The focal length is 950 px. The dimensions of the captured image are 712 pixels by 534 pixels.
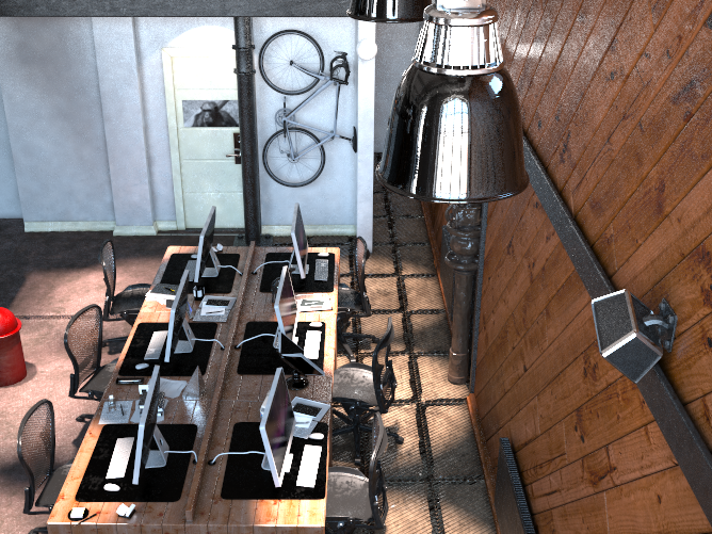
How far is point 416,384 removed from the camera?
870cm

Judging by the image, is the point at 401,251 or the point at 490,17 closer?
the point at 490,17

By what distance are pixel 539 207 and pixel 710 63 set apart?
259cm

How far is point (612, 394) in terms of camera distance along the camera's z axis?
4.26 metres

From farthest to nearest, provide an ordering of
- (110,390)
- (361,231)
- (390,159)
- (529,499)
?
(361,231)
(110,390)
(529,499)
(390,159)

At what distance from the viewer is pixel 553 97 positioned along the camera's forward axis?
17.6ft

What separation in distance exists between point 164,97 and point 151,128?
415mm

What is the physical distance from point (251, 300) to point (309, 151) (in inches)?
124

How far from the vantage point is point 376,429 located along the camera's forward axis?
21.4 ft

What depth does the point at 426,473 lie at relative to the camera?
24.7 ft

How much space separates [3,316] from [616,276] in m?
6.03

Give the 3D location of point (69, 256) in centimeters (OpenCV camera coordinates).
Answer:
(-334, -12, 1106)

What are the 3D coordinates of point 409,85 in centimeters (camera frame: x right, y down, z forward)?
(15, -49, 257)

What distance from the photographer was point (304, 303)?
8.49 metres

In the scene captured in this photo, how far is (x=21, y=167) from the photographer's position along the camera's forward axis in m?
11.4

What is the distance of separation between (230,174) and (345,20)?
7.65ft

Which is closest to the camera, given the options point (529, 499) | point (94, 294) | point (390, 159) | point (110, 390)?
point (390, 159)

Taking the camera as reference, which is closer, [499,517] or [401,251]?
[499,517]

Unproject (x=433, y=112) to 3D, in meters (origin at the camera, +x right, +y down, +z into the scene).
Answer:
(0.21, -0.41, 2.52)

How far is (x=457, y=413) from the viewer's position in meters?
8.28

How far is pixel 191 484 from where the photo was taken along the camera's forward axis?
626 centimetres

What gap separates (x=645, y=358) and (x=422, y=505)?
4.03 m
